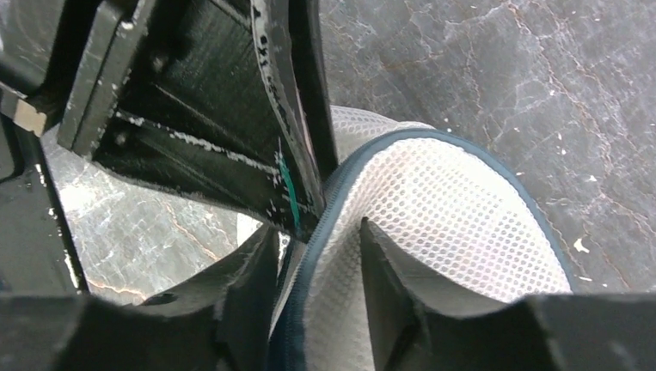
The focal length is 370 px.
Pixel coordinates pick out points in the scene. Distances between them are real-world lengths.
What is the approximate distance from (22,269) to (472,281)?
0.321 m

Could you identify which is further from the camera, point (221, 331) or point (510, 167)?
point (510, 167)

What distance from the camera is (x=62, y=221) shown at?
10.99 inches

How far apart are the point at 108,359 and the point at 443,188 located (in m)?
0.152

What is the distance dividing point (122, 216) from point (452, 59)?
0.265 m

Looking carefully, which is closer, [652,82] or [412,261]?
[412,261]

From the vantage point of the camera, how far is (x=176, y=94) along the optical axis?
0.106 m

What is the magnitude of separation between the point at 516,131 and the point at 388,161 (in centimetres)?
14.5

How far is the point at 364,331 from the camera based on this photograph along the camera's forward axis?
0.471ft

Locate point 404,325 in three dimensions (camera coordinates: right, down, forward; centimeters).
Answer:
(1.4, 2.6, 6.9)

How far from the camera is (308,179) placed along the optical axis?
121 millimetres

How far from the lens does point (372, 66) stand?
25.9 centimetres

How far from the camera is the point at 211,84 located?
103mm

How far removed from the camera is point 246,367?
3.26 inches

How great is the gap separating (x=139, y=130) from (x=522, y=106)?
0.239m

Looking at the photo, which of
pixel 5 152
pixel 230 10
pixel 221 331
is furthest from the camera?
pixel 5 152

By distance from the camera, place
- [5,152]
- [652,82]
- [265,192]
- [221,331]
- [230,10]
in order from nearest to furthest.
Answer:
[221,331]
[230,10]
[265,192]
[652,82]
[5,152]

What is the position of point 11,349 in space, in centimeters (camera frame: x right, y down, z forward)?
(-2.7, 1.4, 3.1)

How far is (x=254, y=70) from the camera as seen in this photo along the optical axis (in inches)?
3.87

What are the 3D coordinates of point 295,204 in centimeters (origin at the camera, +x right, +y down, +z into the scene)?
(-1.1, 0.7, 12.9)

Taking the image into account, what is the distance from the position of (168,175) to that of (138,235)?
18.7 cm

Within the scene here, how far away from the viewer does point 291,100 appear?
0.103 meters

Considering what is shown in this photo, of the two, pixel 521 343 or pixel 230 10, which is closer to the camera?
pixel 521 343
